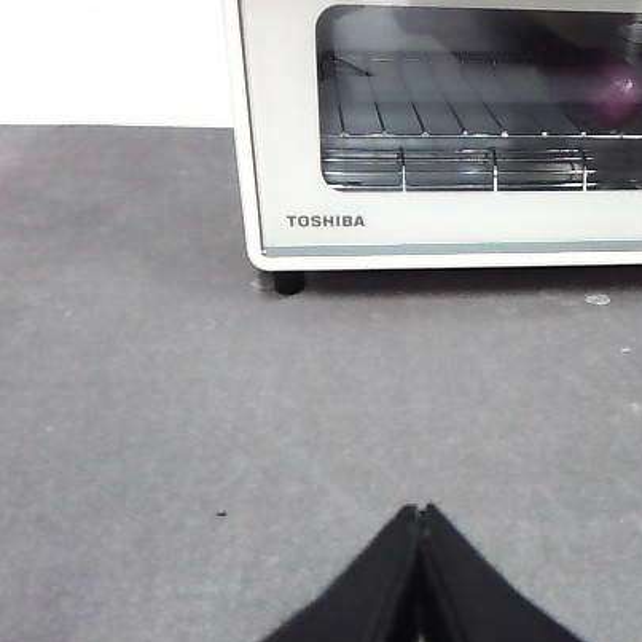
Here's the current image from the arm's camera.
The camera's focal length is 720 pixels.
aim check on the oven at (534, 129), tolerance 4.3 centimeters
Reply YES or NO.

NO

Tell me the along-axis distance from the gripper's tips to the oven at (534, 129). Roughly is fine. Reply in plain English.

Counting only the direction the gripper points, the oven at (534, 129) is ahead of the jaw tips by 30 centimeters.

